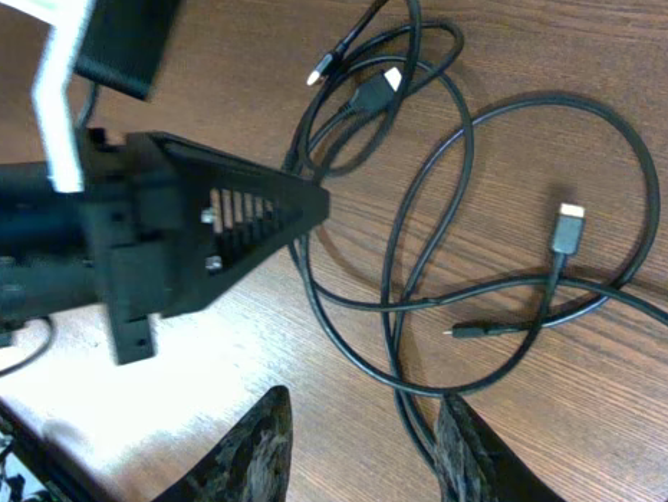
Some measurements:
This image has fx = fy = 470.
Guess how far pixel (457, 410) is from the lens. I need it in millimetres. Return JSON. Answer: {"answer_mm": 81}
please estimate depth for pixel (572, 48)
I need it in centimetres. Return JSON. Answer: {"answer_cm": 26.1}
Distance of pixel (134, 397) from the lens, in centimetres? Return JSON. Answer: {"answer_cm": 45.2}
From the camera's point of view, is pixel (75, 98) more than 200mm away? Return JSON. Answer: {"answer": true}
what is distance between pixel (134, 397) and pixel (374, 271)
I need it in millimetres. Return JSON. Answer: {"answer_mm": 280}
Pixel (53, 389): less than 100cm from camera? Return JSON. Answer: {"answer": true}
